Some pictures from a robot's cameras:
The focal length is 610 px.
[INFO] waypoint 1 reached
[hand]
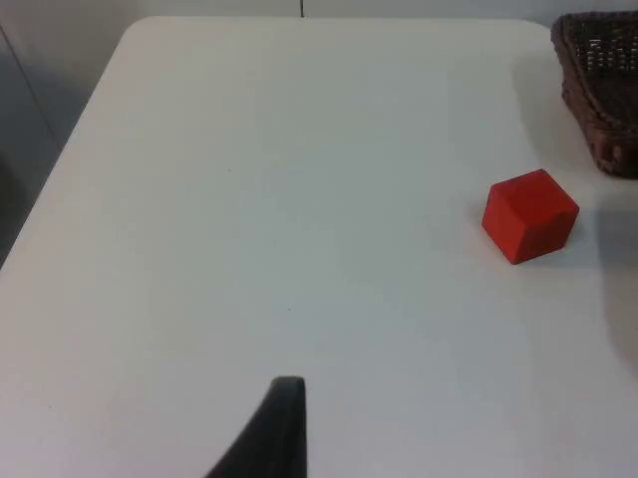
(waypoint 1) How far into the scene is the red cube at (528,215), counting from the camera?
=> Somewhere near 46.5 cm.
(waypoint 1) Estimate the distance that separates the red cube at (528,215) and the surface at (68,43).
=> It's about 64.6 cm.
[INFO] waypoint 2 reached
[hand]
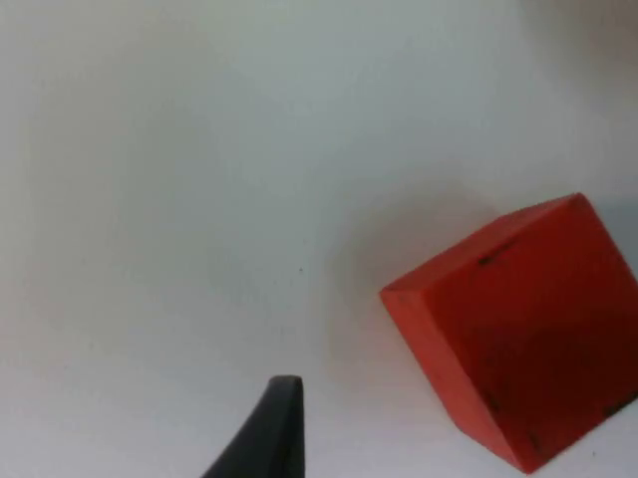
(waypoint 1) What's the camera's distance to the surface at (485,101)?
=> Its depth is about 63.9 cm.
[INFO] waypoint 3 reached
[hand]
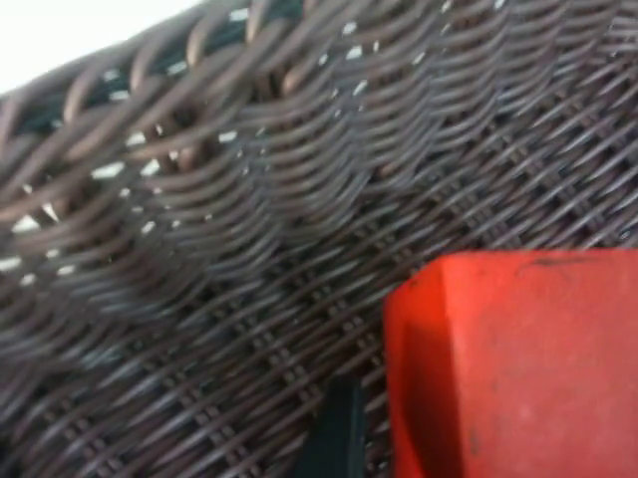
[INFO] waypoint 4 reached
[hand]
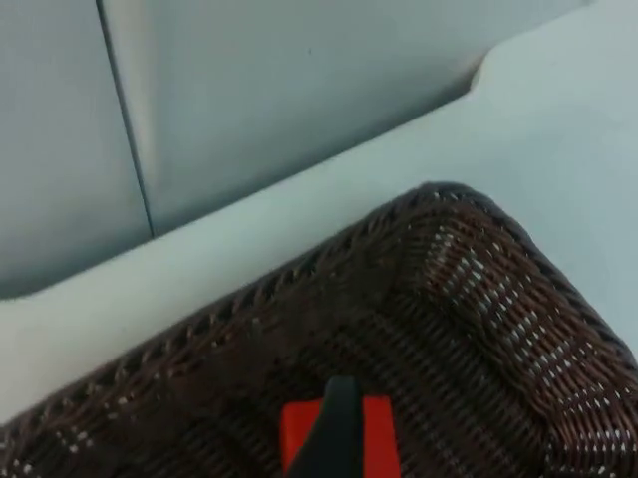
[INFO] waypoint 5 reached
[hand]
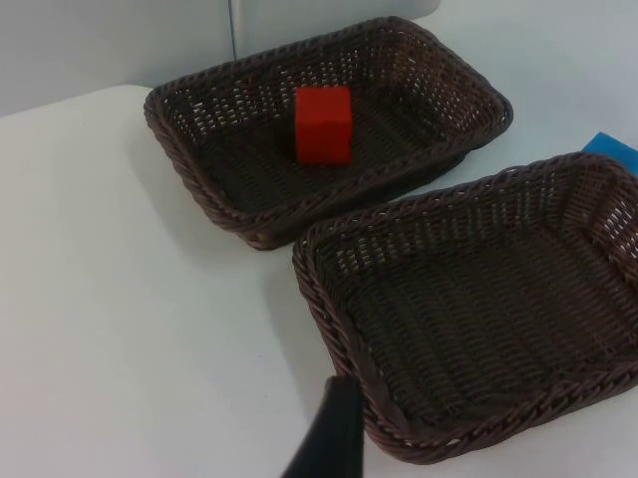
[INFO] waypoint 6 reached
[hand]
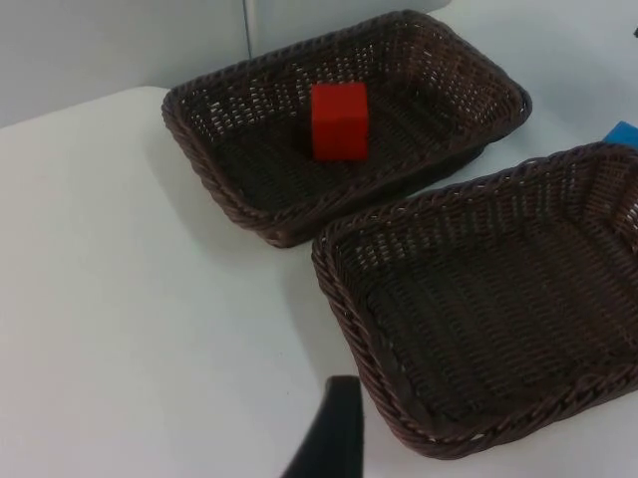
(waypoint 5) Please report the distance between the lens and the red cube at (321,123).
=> It's about 52.5 cm away.
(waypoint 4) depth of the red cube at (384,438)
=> The camera is 27.0 cm from the red cube at (384,438).
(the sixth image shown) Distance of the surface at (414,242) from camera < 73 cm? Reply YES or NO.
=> YES.
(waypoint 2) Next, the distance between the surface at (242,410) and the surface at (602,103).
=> I get 15.6 cm.
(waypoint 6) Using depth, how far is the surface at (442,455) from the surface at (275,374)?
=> My estimate is 14.5 cm.
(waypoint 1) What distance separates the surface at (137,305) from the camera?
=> Depth: 48.1 cm.
